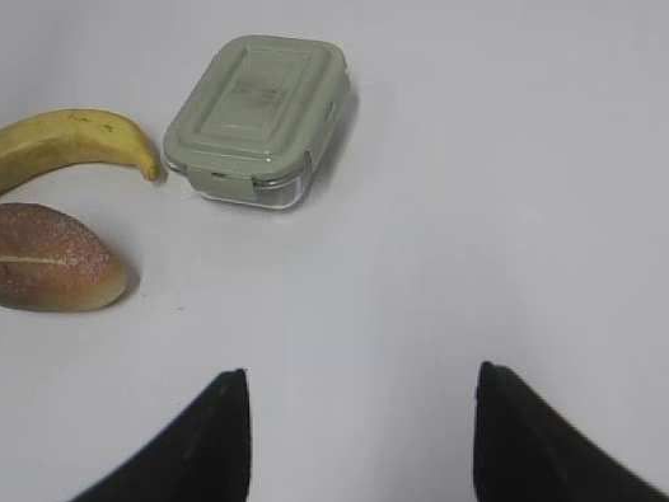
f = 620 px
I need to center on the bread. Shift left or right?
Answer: Left
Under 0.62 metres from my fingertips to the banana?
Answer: Yes
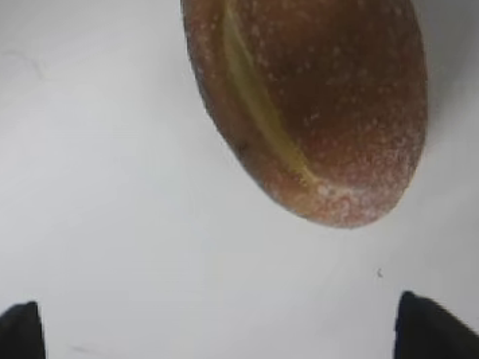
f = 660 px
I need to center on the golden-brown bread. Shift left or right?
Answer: Right
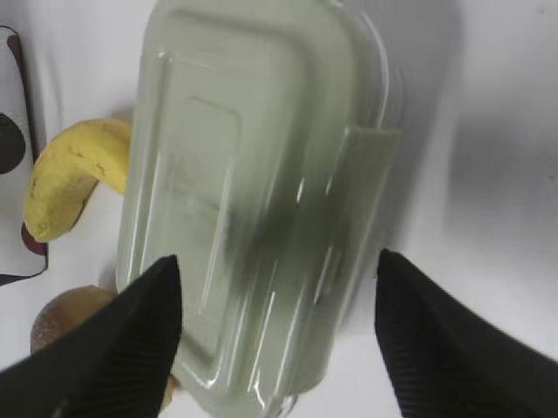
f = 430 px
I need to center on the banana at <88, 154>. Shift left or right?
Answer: Left
